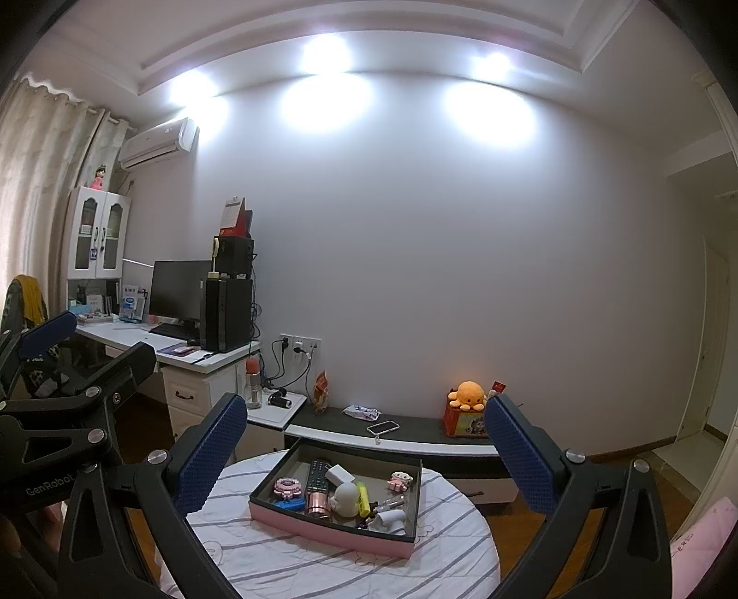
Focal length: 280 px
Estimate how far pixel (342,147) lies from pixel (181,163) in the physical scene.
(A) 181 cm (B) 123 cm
(B) 123 cm
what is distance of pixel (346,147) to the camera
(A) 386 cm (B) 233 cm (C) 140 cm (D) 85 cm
(C) 140 cm
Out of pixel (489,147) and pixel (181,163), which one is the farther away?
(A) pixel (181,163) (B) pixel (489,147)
(A) pixel (181,163)
